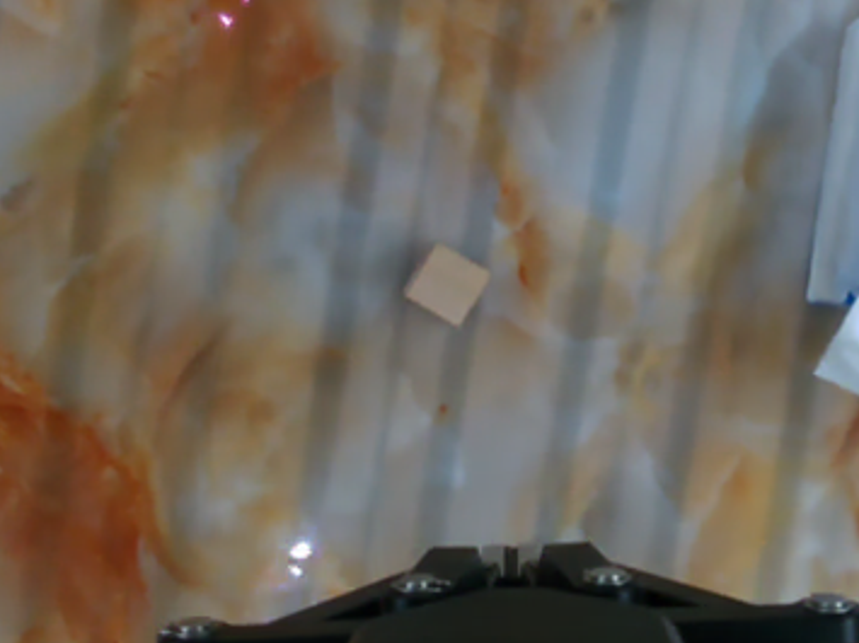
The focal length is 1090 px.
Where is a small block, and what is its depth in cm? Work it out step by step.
Position in the image: (448, 281)
Edges: (419, 269), (474, 299)
Apparent size = √((474 - 419)² + (299 - 269)²) = 63 px
Actual size ≈ 2.0 cm
Distance from the camera = focal length · actual size / apparent size = 1090 · 2.0 / 63 = 34.6 cm
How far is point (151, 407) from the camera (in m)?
0.351
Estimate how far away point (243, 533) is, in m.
0.358
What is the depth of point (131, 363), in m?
0.349
